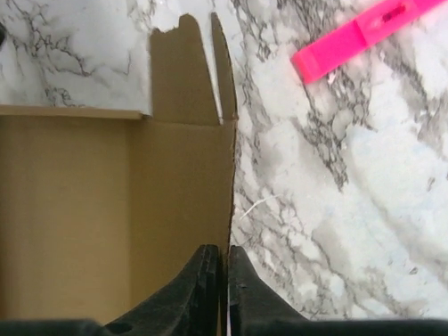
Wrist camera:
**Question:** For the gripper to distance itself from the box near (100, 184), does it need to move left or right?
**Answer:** Right

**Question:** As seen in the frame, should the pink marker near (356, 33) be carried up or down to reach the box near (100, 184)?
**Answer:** Down

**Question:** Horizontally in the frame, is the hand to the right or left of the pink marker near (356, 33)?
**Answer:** Left

